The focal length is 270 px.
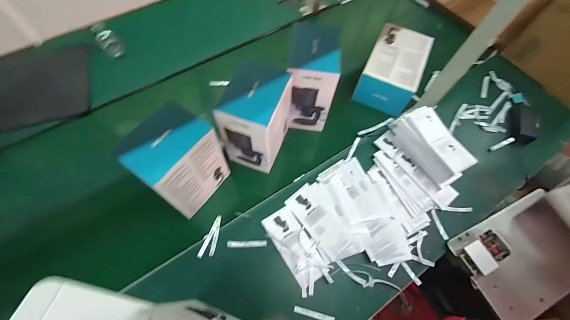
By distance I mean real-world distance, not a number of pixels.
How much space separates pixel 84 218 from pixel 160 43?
24.86 inches

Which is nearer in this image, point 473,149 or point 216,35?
point 473,149

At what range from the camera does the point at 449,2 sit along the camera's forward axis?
3.312 ft

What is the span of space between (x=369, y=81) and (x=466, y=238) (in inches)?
18.57

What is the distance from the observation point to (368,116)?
1.193 meters

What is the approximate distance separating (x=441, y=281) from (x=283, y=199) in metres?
0.581

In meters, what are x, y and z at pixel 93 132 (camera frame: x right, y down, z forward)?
(-0.582, -0.085, 0.816)

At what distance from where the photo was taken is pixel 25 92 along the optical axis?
0.699 metres

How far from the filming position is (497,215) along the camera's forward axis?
69.5 cm

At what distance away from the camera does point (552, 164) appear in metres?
1.043

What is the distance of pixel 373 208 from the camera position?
64.6 centimetres

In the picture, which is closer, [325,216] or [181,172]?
[181,172]

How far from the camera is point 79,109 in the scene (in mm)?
781

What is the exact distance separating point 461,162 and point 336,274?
1.369ft

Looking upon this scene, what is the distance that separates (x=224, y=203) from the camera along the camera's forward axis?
2.569 feet

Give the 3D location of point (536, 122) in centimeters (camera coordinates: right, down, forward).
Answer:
(75.1, -11.3, 80.0)

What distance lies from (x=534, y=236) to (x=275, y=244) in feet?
2.089

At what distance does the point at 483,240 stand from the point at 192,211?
2.324 feet

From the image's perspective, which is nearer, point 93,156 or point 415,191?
point 415,191

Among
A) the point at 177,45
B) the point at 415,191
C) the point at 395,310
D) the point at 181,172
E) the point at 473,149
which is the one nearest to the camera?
the point at 181,172

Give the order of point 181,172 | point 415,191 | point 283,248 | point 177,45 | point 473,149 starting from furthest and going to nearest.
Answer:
point 177,45 → point 473,149 → point 415,191 → point 283,248 → point 181,172

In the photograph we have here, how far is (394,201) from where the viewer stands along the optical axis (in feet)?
2.228

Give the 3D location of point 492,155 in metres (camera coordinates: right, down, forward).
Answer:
(0.598, -0.014, 0.773)
